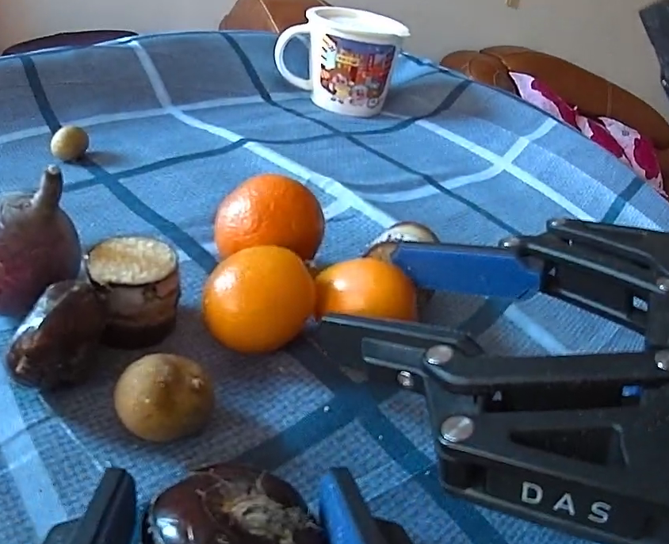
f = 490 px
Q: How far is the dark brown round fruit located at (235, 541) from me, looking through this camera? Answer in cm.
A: 8.6 cm
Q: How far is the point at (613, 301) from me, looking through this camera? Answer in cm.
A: 14.6 cm
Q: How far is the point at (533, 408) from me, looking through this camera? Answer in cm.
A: 11.0 cm
